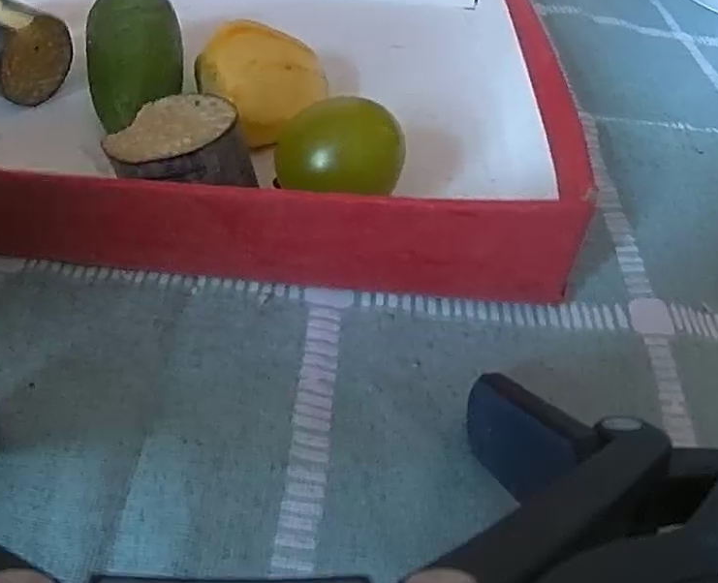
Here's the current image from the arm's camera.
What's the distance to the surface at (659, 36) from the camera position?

Its depth is about 34.1 cm.

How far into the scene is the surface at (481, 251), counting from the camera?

Estimated at 17.2 cm.

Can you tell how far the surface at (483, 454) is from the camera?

Estimated at 14.4 cm.

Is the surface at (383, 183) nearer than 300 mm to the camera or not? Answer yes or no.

yes

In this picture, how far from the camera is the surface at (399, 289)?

Close to 18.3 cm.

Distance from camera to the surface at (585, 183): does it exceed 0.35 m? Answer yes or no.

no

